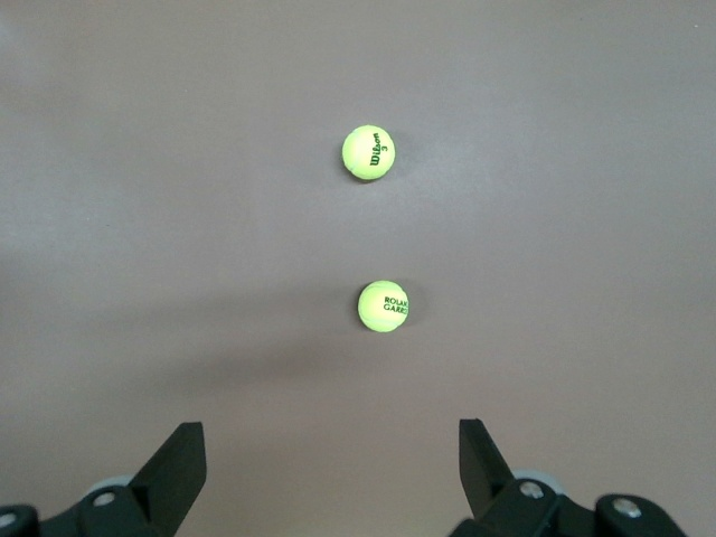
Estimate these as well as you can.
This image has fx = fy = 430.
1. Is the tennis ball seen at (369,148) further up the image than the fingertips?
Yes
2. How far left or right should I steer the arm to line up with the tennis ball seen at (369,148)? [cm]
Right 2.6 centimetres
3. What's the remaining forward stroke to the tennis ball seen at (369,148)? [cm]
Roughly 39.6 centimetres
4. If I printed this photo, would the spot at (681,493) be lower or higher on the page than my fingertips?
Lower
